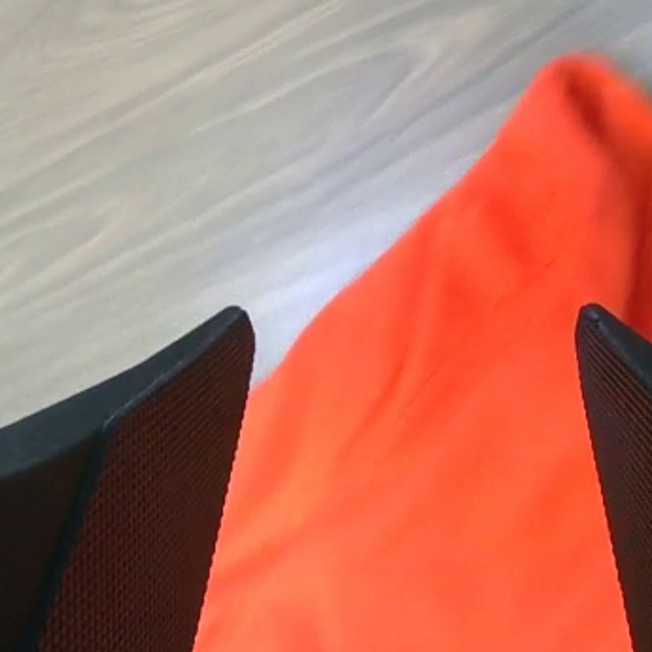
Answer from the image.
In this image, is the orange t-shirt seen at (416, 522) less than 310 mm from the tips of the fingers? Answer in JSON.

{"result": true}

